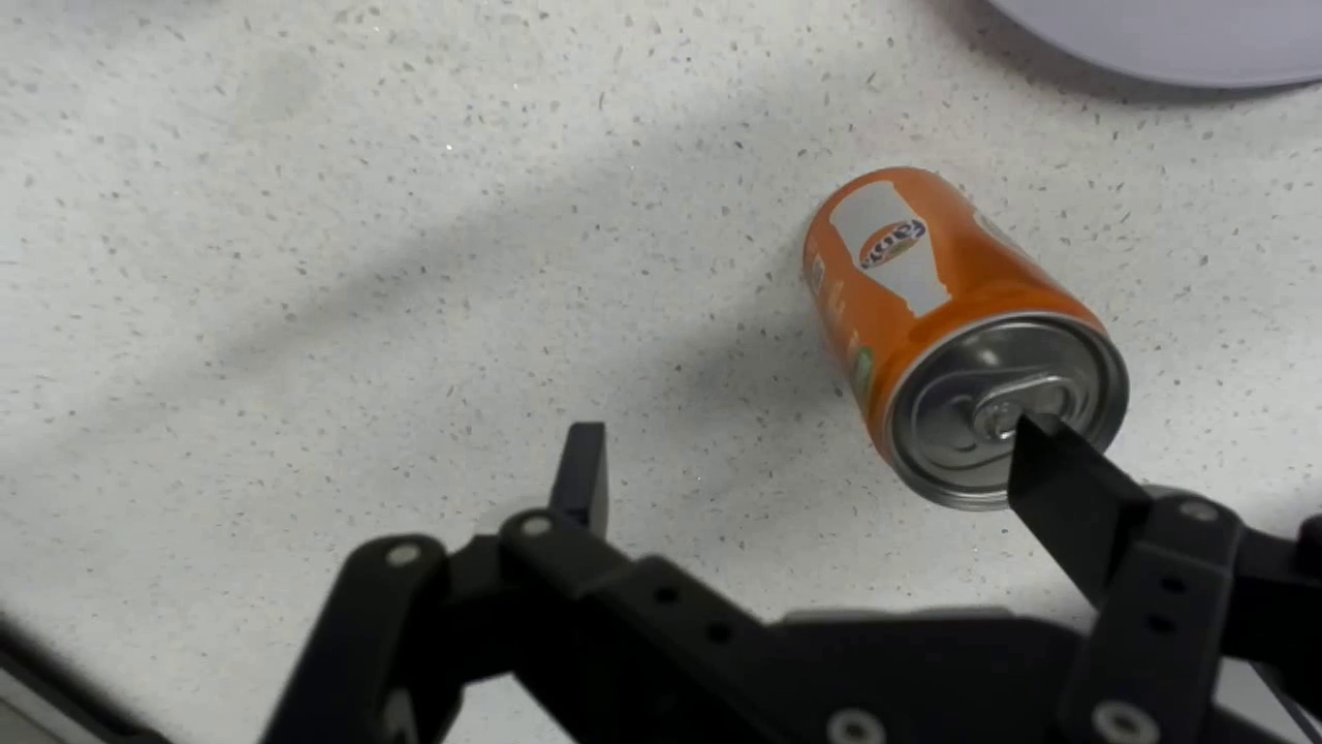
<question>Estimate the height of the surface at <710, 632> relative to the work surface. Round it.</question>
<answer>19 centimeters</answer>
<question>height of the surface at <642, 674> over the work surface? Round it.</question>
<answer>19 centimeters</answer>
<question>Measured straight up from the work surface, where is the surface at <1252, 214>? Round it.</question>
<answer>0 centimeters</answer>
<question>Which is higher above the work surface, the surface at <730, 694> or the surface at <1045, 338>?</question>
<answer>the surface at <730, 694></answer>
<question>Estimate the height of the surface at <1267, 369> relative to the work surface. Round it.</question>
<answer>0 centimeters</answer>
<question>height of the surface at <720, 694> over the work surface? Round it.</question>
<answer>20 centimeters</answer>
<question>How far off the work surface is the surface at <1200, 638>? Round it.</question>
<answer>19 centimeters</answer>
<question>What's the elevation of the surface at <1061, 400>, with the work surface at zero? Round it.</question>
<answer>10 centimeters</answer>
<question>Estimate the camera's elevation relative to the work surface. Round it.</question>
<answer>24 centimeters</answer>
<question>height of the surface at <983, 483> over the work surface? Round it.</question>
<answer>10 centimeters</answer>
